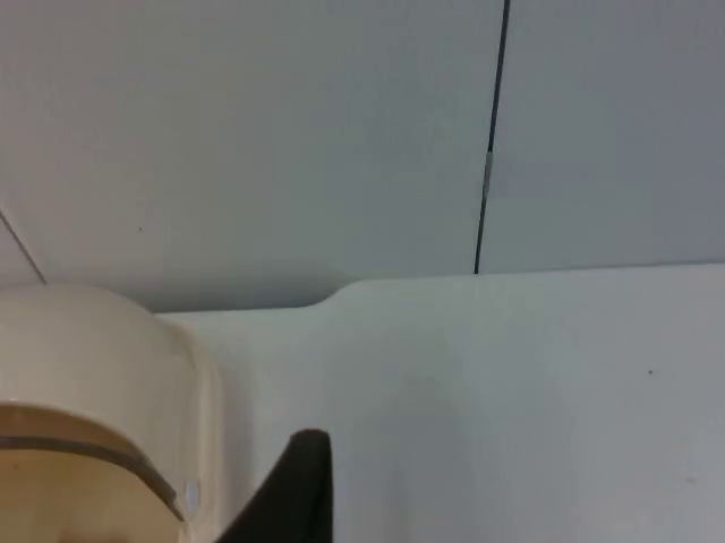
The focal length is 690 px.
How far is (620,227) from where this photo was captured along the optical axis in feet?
1.998

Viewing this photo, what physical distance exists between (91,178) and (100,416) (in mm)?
305

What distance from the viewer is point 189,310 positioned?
687 millimetres

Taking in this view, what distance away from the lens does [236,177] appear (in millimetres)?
550

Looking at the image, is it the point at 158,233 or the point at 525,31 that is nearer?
the point at 525,31

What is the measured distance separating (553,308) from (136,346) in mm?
398

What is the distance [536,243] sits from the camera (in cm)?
62.3

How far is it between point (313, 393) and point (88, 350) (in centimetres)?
28.2

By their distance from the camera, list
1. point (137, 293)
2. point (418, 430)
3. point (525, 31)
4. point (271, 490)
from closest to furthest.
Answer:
1. point (271, 490)
2. point (525, 31)
3. point (418, 430)
4. point (137, 293)

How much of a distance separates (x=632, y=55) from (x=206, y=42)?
28.5 centimetres

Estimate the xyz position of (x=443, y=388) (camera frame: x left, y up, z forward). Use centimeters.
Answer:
(-6.9, -8.2, 57.9)

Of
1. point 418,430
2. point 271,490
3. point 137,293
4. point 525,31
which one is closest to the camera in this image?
point 271,490

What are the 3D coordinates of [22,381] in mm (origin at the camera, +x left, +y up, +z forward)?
(142, -38, 291)

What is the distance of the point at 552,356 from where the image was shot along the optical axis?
59.3 centimetres

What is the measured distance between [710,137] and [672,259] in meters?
0.148

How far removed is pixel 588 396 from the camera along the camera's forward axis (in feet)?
1.858

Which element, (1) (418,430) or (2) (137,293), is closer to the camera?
(1) (418,430)

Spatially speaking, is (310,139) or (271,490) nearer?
(271,490)

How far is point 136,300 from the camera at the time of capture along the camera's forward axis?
674 mm

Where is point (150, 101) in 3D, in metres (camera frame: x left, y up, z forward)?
(0.149, 0.135, 0.492)

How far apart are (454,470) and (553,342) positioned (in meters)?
0.152

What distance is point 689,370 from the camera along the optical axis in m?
0.576

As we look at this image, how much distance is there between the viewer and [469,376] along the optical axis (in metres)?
0.586
